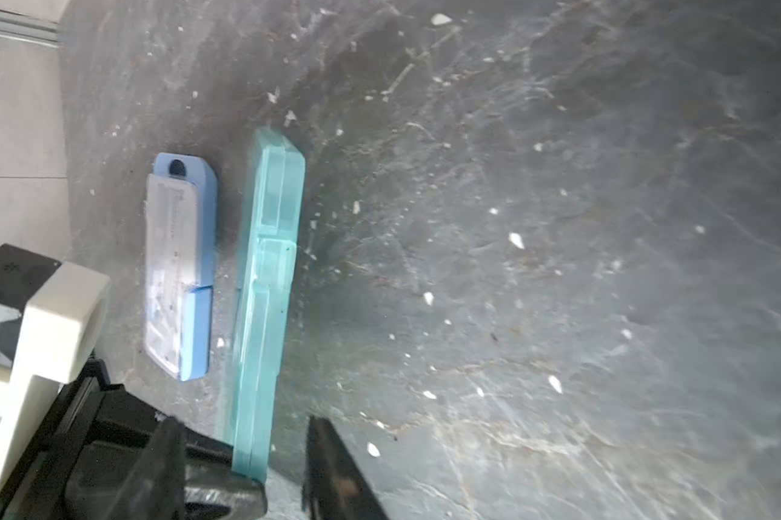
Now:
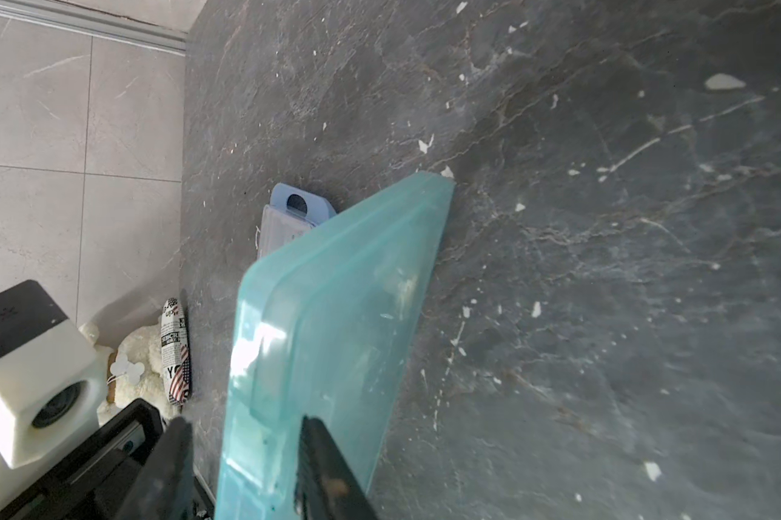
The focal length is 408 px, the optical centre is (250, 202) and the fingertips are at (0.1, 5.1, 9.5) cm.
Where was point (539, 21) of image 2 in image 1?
out of view
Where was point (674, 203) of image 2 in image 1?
[424, 108]
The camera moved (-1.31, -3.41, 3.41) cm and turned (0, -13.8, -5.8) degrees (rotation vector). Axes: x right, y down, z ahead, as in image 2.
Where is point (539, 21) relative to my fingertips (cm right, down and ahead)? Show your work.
Same point in image 1: out of view, so can't triangulate
Depth by eye ≈ 19.5 cm
Right of the camera ≈ 13.9 cm
Down from the camera ≈ -8.1 cm
Offset = (right, down, depth) - fingertips = (13.9, -8.1, 19.5) - (0.1, 5.1, 9.5) = (13.8, -13.2, 10.0) cm
Is that point where the fingertips would close? no
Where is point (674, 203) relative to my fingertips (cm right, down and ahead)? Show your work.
Same point in image 1: (424, 108)
Lens distortion: small
With the camera's turn undone = (424, 108) rotated by (0, 13.8, 5.8) degrees = (567, 120)
Disparity in x = 567 - 674 = -107 px
Pixels from centre = 567 - 250 = 317 px
Depth = (focal length · move right - pixels from centre · move ahead) / disparity = (408 · (-1.31) - 317 · 3.41) / (-107) = (-534.48 - 1080.97) / (-107) = -1615.45 / (-107) = 15.1 cm
Right of the camera = (x - centre x) · depth / focal length = (674 - 250) · 15.1 / 408 = 15.7 cm
Down from the camera = (y - centre y) · depth / focal length = (203 - 202) · 15.1 / 408 = 0.0 cm
Offset = (right, down, depth) - fingertips = (15.7, 0.0, 15.1) - (0.1, 5.1, 9.5) = (15.6, -5.1, 5.6) cm
Is that point where the fingertips would close? no
